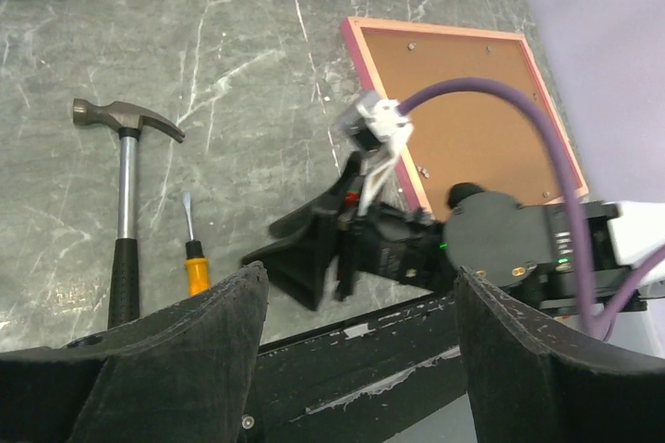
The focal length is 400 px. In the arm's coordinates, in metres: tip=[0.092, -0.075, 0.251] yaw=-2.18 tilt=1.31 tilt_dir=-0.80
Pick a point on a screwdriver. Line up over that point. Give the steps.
Screwdriver: at (195, 256)
Going straight down, the gripper lands at: (203, 325)
Gap right in the image ≈ -0.016 m
Gap up in the image ≈ 0.057 m
Image right, in the arm's axes = (cos(yaw), sin(yaw)) = (cos(-2.18), sin(-2.18)) = (-0.572, -0.820)
Image up, in the arm's axes = (-sin(yaw), cos(yaw)) = (0.820, -0.572)
Move = gap right × image right + gap up × image up = -0.016 × (-0.572, -0.820) + 0.057 × (0.820, -0.572) = (0.056, -0.019) m
New position = tip + move = (0.092, -0.075) + (0.056, -0.019) = (0.148, -0.094) m
Length of the move = √(0.056² + (-0.019)²) = 0.059 m
Lined up before the move (within 0.02 m)? 0.059 ≥ 0.02, so no
